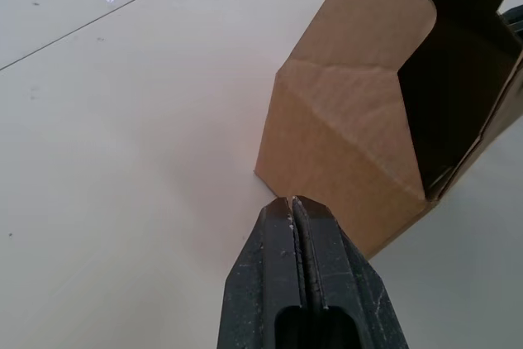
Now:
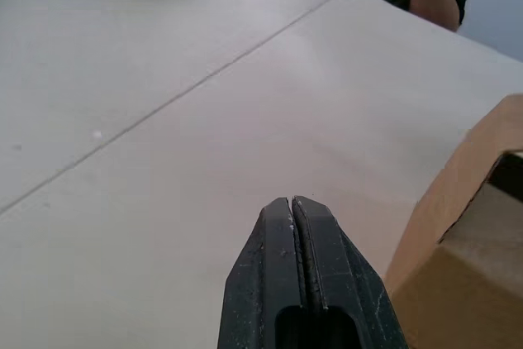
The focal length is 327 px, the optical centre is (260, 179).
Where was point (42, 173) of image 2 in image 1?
[52, 37]
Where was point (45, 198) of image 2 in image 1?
[55, 60]
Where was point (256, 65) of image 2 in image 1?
out of view
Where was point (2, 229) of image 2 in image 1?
[16, 83]
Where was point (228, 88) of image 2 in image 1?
out of view
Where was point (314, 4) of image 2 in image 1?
out of view
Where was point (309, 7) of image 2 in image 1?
out of view
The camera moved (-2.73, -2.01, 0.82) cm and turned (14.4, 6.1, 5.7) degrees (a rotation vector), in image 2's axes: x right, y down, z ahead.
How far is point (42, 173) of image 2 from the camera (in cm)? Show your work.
Match in image 1: (52, 37)
Lens distortion: small
Without the rotation = (52, 37) rotated by (-14.4, -6.1, -5.7) degrees = (7, 142)
Shift in x = 7 - 42 = -35 px
Pixels from centre = 7 - 260 = -253 px
Depth = (focal length · move right - pixels from centre · move ahead) / shift = (327 · (-2.73) - (-253) · 0.82) / (-35) = (-892.71 - (-207.46)) / (-35) = -685.25 / (-35) = 19.6 cm
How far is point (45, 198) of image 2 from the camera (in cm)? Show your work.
Match in image 1: (55, 60)
Lens distortion: small
Without the rotation = (55, 60) rotated by (-14.4, -6.1, -5.7) degrees = (8, 164)
Shift in x = 8 - 45 = -37 px
Pixels from centre = 8 - 260 = -252 px
Depth = (focal length · move right - pixels from centre · move ahead) / shift = (327 · (-2.73) - (-252) · 0.82) / (-37) = (-892.71 - (-206.64)) / (-37) = -686.07 / (-37) = 18.5 cm
